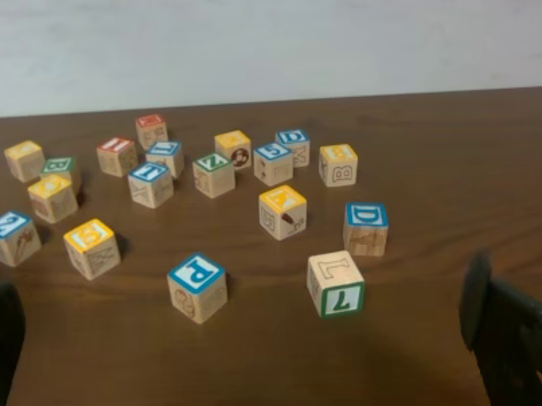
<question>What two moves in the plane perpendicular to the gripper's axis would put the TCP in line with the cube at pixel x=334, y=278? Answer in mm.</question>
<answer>Right 62 mm, down 120 mm</answer>
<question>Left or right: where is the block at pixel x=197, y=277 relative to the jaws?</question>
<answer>Left</answer>
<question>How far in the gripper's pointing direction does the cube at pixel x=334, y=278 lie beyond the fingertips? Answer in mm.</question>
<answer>161 mm</answer>
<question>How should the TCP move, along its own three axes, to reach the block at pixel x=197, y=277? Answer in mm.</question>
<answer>Left 30 mm, down 123 mm, forward 164 mm</answer>
